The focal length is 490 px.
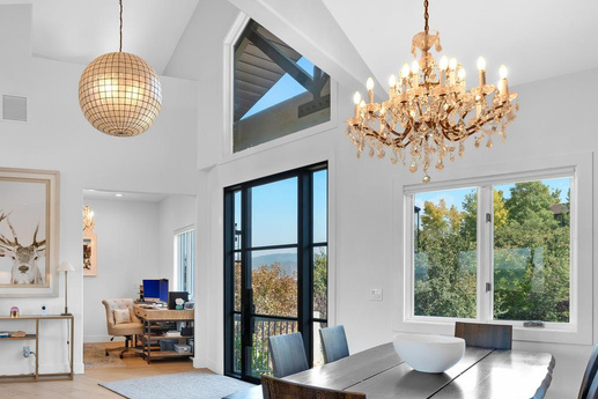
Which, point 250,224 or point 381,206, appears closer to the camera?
point 381,206

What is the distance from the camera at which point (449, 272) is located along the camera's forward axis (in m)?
4.20

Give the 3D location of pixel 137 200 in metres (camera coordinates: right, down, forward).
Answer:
(-3.02, 0.01, 8.80)

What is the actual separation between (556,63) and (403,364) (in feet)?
7.65

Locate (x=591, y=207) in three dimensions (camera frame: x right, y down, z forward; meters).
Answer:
(1.86, 0.10, 3.81)

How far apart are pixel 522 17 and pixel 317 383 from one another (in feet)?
8.11

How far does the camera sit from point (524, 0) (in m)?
3.21

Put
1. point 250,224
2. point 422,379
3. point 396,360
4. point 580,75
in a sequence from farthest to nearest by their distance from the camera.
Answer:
point 250,224 > point 580,75 > point 396,360 > point 422,379

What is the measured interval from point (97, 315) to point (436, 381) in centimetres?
728

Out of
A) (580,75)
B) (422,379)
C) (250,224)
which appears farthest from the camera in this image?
(250,224)

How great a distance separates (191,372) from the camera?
5.69 metres

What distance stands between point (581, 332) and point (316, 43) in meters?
2.61

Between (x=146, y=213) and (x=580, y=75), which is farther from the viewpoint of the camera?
(x=146, y=213)

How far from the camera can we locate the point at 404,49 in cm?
378

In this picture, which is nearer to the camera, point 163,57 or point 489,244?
point 489,244

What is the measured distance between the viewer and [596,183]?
12.5ft

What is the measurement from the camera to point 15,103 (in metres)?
5.43

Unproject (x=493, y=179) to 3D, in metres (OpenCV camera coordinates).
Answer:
(1.37, -0.10, 4.14)

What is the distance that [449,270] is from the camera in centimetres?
420

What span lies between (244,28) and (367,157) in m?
2.71

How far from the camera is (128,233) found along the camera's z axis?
869 cm

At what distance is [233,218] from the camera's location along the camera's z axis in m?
5.88

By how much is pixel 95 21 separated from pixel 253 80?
2.55 metres
